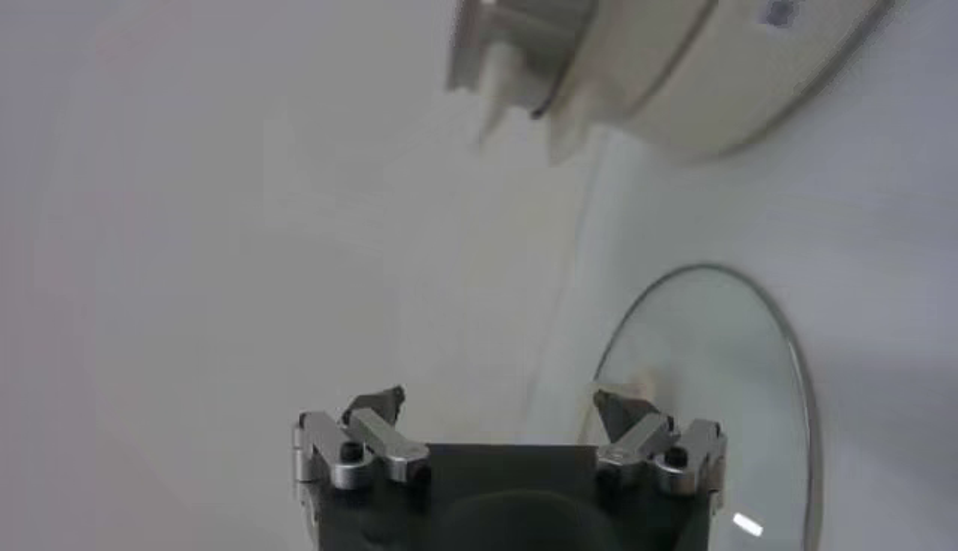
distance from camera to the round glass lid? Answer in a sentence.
The image puts the round glass lid at a depth of 0.341m.
